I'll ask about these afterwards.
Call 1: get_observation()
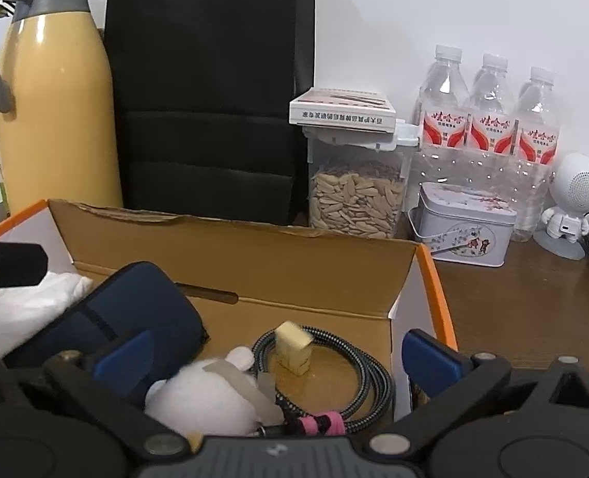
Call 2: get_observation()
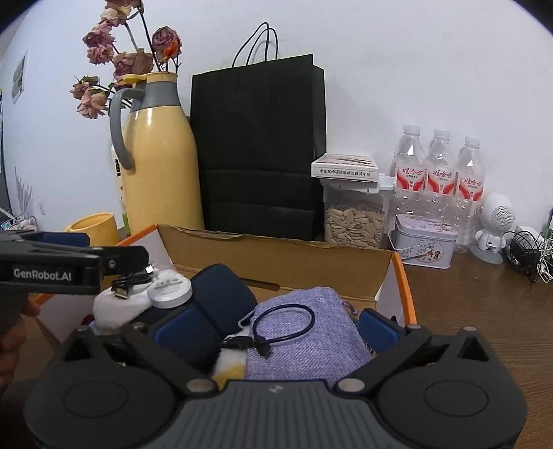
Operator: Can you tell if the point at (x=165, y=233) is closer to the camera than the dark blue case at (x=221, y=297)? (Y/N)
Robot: N.
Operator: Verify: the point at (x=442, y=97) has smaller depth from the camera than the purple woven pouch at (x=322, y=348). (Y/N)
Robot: N.
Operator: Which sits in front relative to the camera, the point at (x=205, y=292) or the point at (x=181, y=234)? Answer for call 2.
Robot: point at (x=205, y=292)
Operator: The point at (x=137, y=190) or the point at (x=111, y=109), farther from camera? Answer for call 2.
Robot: point at (x=137, y=190)
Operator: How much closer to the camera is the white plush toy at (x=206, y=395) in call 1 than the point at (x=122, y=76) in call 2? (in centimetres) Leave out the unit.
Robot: 17.0
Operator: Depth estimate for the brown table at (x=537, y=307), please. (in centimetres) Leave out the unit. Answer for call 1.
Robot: 31.3
